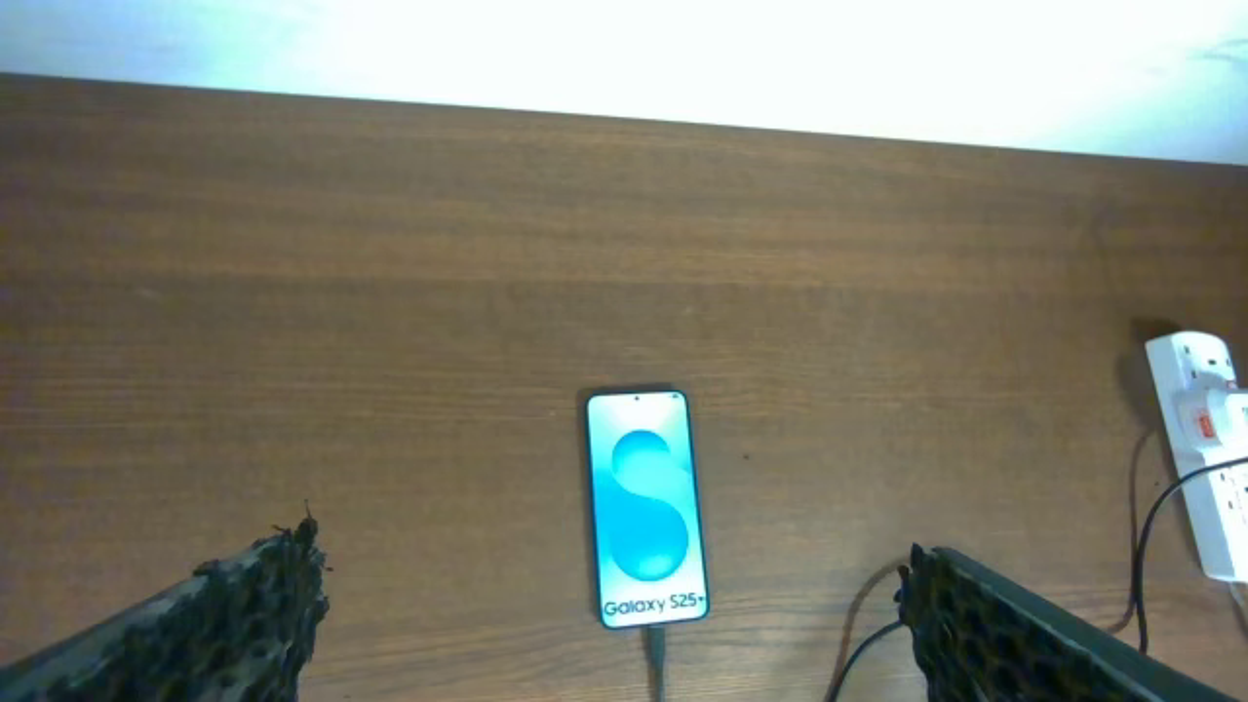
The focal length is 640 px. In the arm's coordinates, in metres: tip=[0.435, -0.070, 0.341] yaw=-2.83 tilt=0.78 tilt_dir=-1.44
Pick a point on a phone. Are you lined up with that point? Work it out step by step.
Phone: pixel (644, 476)
Spot straight below the gripper: (527, 557)
Offset right in the image ≈ 0.078 m
Offset up in the image ≈ 0.055 m
Image right, in the arm's axes = (cos(yaw), sin(yaw)) = (cos(-2.83), sin(-2.83)) = (-0.952, -0.307)
Image up, in the arm's axes = (-sin(yaw), cos(yaw)) = (0.307, -0.952)
Move = offset right × image right + offset up × image up = 0.078 × (-0.952, -0.307) + 0.055 × (0.307, -0.952) = (-0.057, -0.076) m
Goal = tip + move = (0.435, -0.070) + (-0.057, -0.076) = (0.378, -0.146) m
Distance to move = √((-0.057)² + (-0.076)²) = 0.095 m
Lined up (within 0.02 m)? 0.095 ≥ 0.02, so no
